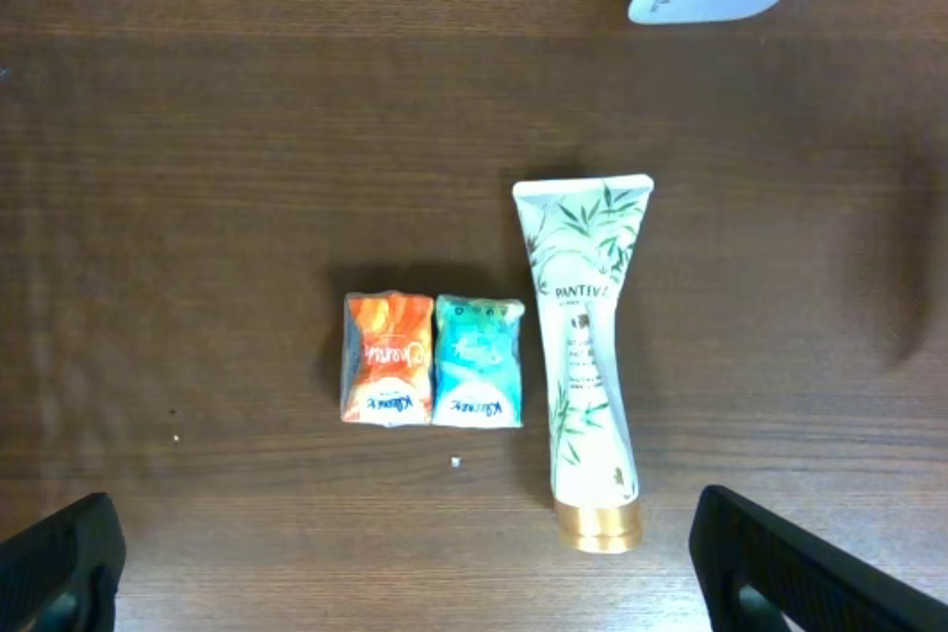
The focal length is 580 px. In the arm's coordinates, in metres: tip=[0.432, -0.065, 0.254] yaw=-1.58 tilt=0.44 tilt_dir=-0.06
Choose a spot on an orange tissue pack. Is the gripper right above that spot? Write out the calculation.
Orange tissue pack: pixel (387, 337)
Going straight down, the gripper lands at: (398, 370)
Error right in the image ≈ -0.006 m
Error up in the image ≈ 0.018 m
Image right, in the arm's axes = (cos(yaw), sin(yaw)) = (cos(-1.58), sin(-1.58)) = (-0.009, -1.000)
Image up, in the arm's axes = (-sin(yaw), cos(yaw)) = (1.000, -0.009)
Move = error right × image right + error up × image up = -0.006 × (-0.009, -1.000) + 0.018 × (1.000, -0.009) = (0.018, 0.006) m
New position = tip + move = (0.432, -0.065) + (0.018, 0.006) = (0.450, -0.059) m
Distance to move = √(0.018² + 0.006²) = 0.019 m
Lined up (within 0.02 m)? 0.019 < 0.02, so yes
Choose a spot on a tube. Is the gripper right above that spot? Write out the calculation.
Tube: pixel (581, 212)
Going straight down, the gripper lands at: (398, 370)
Error right in the image ≈ 0.101 m
Error up in the image ≈ 0.090 m
Image right, in the arm's axes = (cos(yaw), sin(yaw)) = (cos(-1.58), sin(-1.58)) = (-0.009, -1.000)
Image up, in the arm's axes = (-sin(yaw), cos(yaw)) = (1.000, -0.009)
Move = error right × image right + error up × image up = 0.101 × (-0.009, -1.000) + 0.090 × (1.000, -0.009) = (0.089, -0.102) m
New position = tip + move = (0.432, -0.065) + (0.089, -0.102) = (0.521, -0.167) m
Distance to move = √(0.089² + (-0.102)²) = 0.135 m
Lined up (within 0.02 m)? 0.135 ≥ 0.02, so no
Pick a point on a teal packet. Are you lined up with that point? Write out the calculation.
Teal packet: pixel (478, 323)
Going straight down, the gripper lands at: (398, 370)
Error right in the image ≈ 0.045 m
Error up in the image ≈ 0.027 m
Image right, in the arm's axes = (cos(yaw), sin(yaw)) = (cos(-1.58), sin(-1.58)) = (-0.009, -1.000)
Image up, in the arm's axes = (-sin(yaw), cos(yaw)) = (1.000, -0.009)
Move = error right × image right + error up × image up = 0.045 × (-0.009, -1.000) + 0.027 × (1.000, -0.009) = (0.027, -0.045) m
New position = tip + move = (0.432, -0.065) + (0.027, -0.045) = (0.459, -0.110) m
Distance to move = √(0.027² + (-0.045)²) = 0.052 m
Lined up (within 0.02 m)? 0.052 ≥ 0.02, so no
